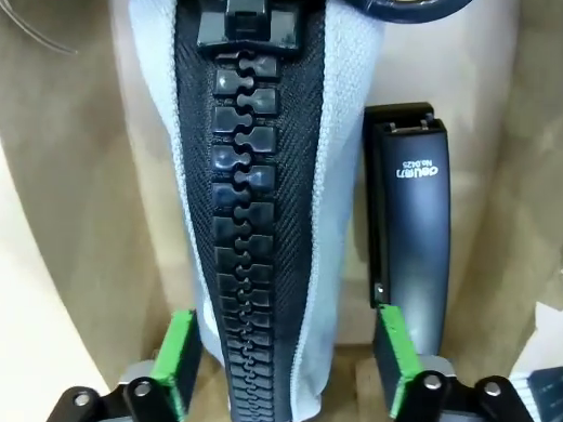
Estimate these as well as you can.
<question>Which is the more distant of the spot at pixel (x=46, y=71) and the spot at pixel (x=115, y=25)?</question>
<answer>the spot at pixel (x=115, y=25)</answer>
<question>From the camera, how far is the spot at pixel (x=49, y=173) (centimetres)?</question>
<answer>about 12.1 centimetres</answer>
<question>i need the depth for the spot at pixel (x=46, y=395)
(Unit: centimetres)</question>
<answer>about 15.6 centimetres</answer>
